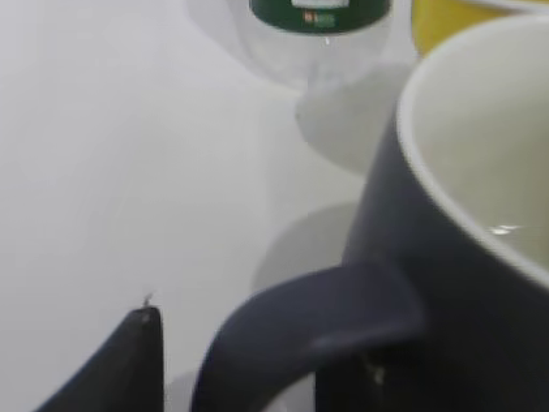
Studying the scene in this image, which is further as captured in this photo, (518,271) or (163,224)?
(163,224)

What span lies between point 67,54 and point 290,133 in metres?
0.114

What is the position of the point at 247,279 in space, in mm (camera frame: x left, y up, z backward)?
(8, -21, -184)

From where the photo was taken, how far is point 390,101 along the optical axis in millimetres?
249

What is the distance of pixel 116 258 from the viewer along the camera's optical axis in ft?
0.621

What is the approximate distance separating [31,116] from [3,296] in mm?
90

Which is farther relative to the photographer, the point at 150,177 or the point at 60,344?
the point at 150,177

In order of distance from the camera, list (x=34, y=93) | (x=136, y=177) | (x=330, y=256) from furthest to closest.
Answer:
(x=34, y=93)
(x=136, y=177)
(x=330, y=256)

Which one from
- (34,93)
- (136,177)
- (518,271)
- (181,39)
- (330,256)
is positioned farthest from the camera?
(181,39)

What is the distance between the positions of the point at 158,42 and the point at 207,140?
7.7 cm

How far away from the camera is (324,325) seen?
0.290ft

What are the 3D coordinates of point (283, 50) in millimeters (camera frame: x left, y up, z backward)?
(-4, 61, -250)

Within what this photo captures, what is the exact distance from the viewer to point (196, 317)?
0.174 metres

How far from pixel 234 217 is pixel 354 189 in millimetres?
41

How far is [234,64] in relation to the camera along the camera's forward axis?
0.270 meters

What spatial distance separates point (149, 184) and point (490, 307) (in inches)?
5.81

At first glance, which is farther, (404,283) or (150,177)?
(150,177)

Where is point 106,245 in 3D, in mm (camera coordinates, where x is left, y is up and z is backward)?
(51, -12, -193)

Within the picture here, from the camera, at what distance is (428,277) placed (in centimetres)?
9.3

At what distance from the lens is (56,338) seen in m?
0.169

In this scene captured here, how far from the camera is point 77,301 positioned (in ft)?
0.582

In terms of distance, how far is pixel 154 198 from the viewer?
0.684 feet

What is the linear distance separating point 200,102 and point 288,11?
4.8 centimetres
